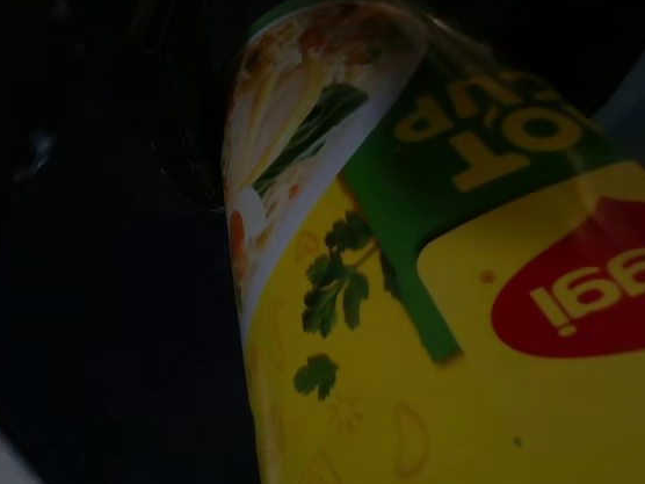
What's the length of the vector from the point at (449,273) to the point at (519,153)?
a) 0.039 m b) 0.019 m c) 0.164 m d) 0.080 m
-> b)
Camera-wise, the point at (230,132) or the point at (449,273), which is closer?
a) the point at (230,132) b) the point at (449,273)
-> b)
Compute the depth of the point at (151,135) in camera coordinates.
a) 0.034 m b) 0.075 m
-> b)
Is the gap between the camera and the point at (519,153) smaller than 0.033 m?
a) Yes b) No
-> b)
Tell me how far into the scene the point at (289,146) sits, measured from the camera.
a) 0.234 m b) 0.070 m c) 0.128 m
-> b)
